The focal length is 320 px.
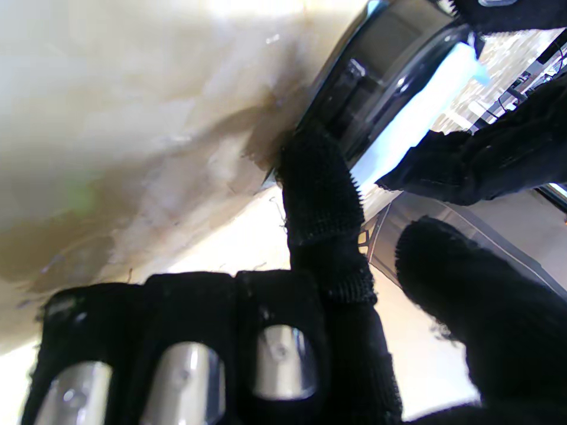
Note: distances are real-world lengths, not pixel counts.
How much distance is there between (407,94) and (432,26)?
0.69 inches

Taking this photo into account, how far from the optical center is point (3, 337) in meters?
0.080

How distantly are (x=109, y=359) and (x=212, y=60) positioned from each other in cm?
5.8

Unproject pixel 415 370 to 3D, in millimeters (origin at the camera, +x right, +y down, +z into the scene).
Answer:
(218, 262, 536)

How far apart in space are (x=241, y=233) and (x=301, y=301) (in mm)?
90

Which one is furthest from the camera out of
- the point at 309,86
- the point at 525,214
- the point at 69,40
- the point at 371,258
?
the point at 525,214

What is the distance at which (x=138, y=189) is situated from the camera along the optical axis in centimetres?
7.4

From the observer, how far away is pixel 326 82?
94 millimetres

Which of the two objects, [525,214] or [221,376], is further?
[525,214]

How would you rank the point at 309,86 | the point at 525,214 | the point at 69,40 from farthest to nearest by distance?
the point at 525,214 → the point at 309,86 → the point at 69,40

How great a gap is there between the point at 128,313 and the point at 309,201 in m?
0.045

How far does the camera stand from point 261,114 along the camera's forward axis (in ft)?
0.283

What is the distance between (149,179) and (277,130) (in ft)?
0.138

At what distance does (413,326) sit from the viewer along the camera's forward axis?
0.590 meters

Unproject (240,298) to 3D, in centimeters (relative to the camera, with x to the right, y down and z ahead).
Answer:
(-0.9, 1.7, 6.3)

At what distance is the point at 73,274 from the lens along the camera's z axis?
81 mm

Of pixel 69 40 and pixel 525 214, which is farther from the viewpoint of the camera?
pixel 525 214

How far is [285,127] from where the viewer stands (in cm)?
10.1

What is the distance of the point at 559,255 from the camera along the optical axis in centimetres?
74.1

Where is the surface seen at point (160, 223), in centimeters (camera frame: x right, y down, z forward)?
(-3.5, 0.3, 9.2)

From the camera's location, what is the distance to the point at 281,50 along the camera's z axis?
7.3 centimetres

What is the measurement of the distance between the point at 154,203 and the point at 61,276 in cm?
2.9

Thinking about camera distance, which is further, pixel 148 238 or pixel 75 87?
pixel 148 238
